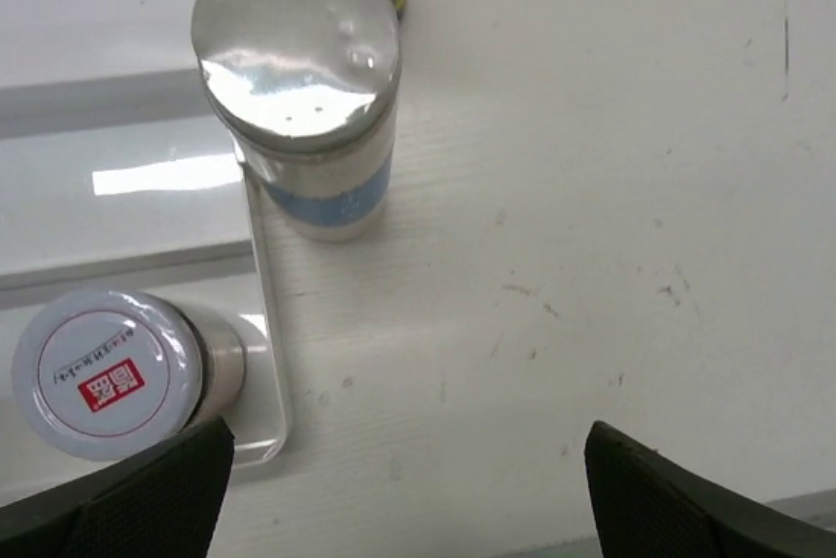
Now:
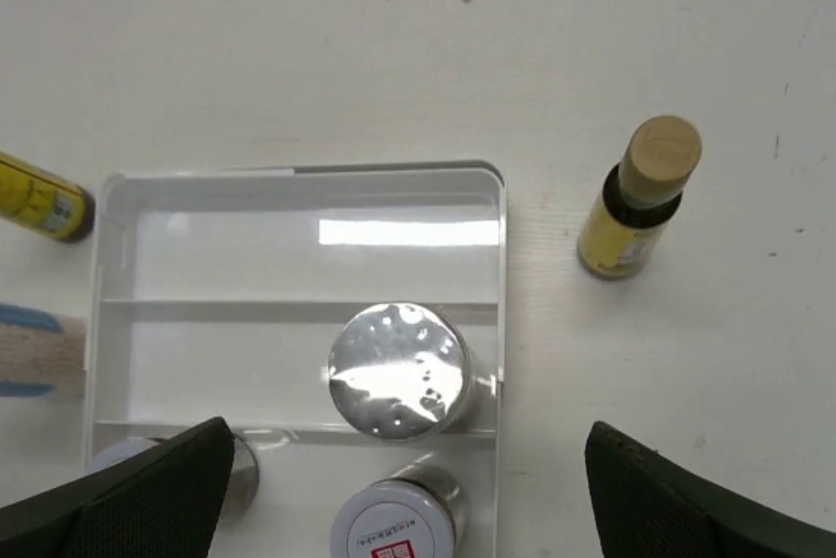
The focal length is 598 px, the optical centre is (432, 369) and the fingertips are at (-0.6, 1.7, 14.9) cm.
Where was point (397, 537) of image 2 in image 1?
[112, 358]
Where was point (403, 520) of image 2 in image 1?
[116, 333]
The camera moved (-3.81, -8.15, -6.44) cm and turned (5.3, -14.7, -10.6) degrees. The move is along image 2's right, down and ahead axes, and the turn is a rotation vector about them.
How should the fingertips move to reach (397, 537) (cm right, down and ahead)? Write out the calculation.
Match in image 1: (112, 358)
Lens distortion: small
With the camera's turn undone = (112, 358) rotated by (-5.3, 14.7, 10.6) degrees = (290, 372)
Disparity in y = 372 − 537 = -165 px
Pixels from centre = 372 − 369 = 3 px
Depth = (focal length × move down − pixels from centre × move ahead) / disparity = (598 × (-8.15) − 3 × (-6.44)) / (-165) = (-4873.7 − (-19.32)) / (-165) = -4854.38 / (-165) = 29.4 cm
Right of the camera = (x − centre x) × depth / focal length = (397 − 432) × 29.4 / 598 = -1.7 cm
Down from the camera = (y − centre y) × depth / focal length = (537 − 369) × 29.4 / 598 = 8.3 cm
From the fingertips = (right, down, depth) − fingertips = (-1.7, 8.3, 29.4) − (-0.6, 1.7, 14.9) = (-1.1, 6.6, 14.5) cm
Between the fingers? no
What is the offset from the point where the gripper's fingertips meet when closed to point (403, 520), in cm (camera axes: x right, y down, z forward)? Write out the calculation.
Match in image 1: (116, 333)
Lens distortion: small
With the camera's turn undone = (116, 333) rotated by (-5.3, 14.7, 10.6) degrees = (298, 350)
Disparity in y = 350 − 520 = -170 px
Pixels from centre = 350 − 369 = -19 px
Depth = (focal length × move down − pixels from centre × move ahead) / disparity = (598 × (-8.15) − (-19) × (-6.44)) / (-170) = (-4873.7 − 122.36) / (-170) = -4996.06 / (-170) = 29.4 cm
Right of the camera = (x − centre x) × depth / focal length = (403 − 432) × 29.4 / 598 = -1.4 cm
Down from the camera = (y − centre y) × depth / focal length = (520 − 369) × 29.4 / 598 = 7.4 cm
From the fingertips = (right, down, depth) − fingertips = (-1.4, 7.4, 29.4) − (-0.6, 1.7, 14.9) = (-0.8, 5.7, 14.5) cm
Between the fingers? no
